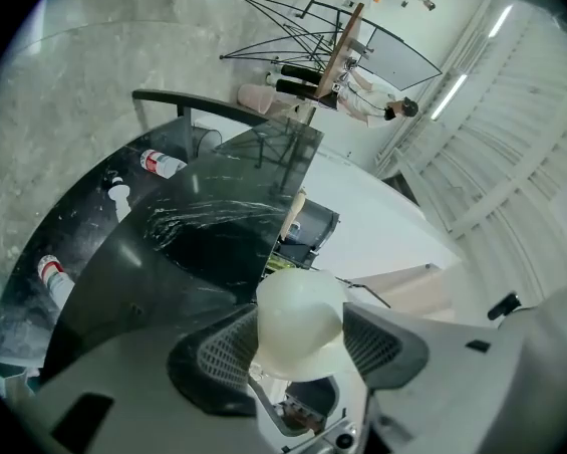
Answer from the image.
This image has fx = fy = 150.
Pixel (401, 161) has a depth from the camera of 2.67 metres.
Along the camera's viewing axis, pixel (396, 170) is 2.76 metres out.
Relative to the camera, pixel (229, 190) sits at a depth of 0.17 metres.
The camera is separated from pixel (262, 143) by 0.26 metres.
